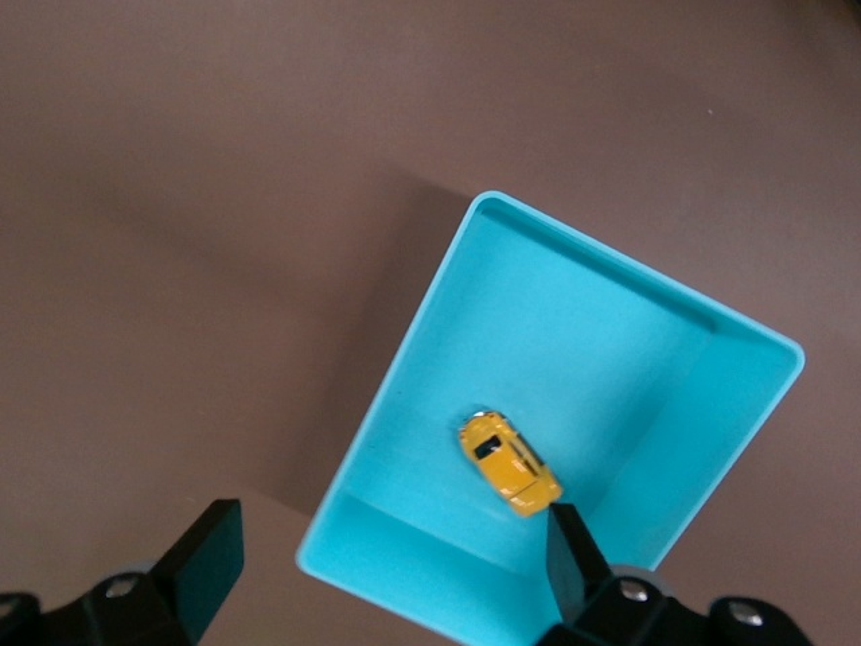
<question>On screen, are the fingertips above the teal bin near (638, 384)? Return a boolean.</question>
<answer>False</answer>
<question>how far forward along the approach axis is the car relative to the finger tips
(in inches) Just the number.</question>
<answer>10.5</answer>
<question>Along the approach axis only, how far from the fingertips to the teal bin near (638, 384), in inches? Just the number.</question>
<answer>11.1</answer>
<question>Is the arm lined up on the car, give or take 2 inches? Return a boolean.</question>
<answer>False</answer>
